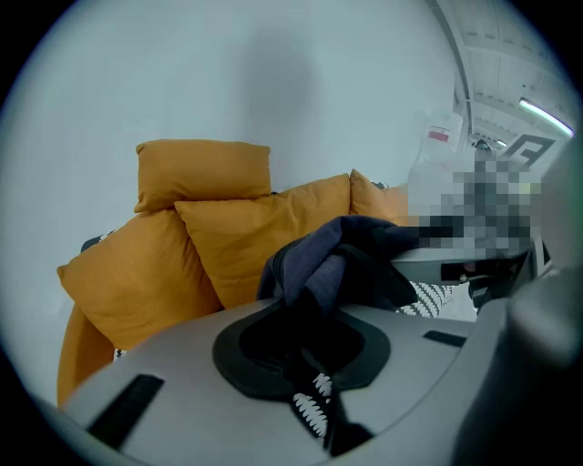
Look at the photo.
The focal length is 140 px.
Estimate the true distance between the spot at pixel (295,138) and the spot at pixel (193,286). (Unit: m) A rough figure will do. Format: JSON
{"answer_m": 0.55}
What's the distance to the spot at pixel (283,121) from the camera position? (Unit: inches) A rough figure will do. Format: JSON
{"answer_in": 14}
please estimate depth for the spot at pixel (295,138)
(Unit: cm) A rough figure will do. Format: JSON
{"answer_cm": 42}
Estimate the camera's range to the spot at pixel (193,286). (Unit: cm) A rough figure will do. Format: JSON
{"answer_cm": 30}
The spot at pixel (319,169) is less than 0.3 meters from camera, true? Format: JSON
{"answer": false}
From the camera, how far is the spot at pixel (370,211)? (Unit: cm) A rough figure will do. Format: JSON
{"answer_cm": 44}
